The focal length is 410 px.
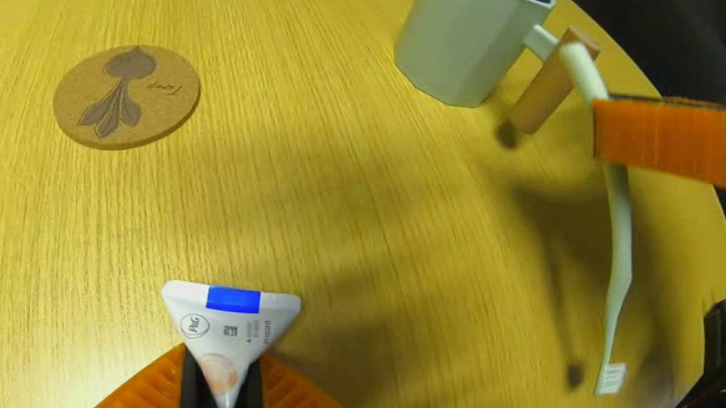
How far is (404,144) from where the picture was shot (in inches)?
9.00

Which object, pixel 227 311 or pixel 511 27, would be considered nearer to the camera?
pixel 227 311

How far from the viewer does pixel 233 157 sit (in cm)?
18.5

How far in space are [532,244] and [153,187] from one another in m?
0.212

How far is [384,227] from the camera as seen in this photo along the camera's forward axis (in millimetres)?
195

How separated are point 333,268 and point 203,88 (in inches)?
5.22

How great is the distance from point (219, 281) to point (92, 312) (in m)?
0.056

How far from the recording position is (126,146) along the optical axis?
165 millimetres

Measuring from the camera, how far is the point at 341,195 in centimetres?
19.5

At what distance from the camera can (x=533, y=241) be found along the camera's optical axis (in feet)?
0.748

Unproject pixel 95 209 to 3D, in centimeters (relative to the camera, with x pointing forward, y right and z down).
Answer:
(14.7, -11.7, 0.3)

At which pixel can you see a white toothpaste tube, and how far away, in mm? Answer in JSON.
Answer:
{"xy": [229, 326], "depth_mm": 125}

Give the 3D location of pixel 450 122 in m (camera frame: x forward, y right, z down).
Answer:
(0.254, 0.060, -0.059)

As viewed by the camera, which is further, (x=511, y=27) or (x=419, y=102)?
(x=419, y=102)

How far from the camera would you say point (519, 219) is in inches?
9.16

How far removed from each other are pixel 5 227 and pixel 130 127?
8.5 cm

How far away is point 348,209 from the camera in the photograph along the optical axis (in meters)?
0.193
